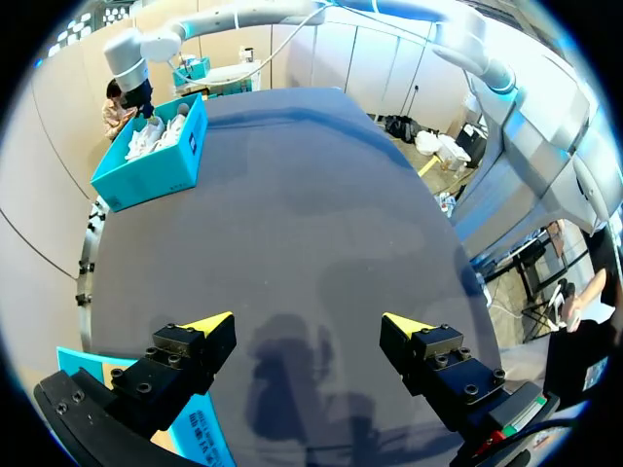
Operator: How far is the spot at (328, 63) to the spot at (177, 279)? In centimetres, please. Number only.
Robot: 227.6
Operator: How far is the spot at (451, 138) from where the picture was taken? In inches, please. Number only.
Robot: 74.3
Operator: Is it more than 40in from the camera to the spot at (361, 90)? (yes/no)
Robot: Yes
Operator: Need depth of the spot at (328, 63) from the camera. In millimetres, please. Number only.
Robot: 1542
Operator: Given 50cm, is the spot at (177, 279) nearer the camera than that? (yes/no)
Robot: Yes
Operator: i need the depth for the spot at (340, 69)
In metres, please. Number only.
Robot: 1.604
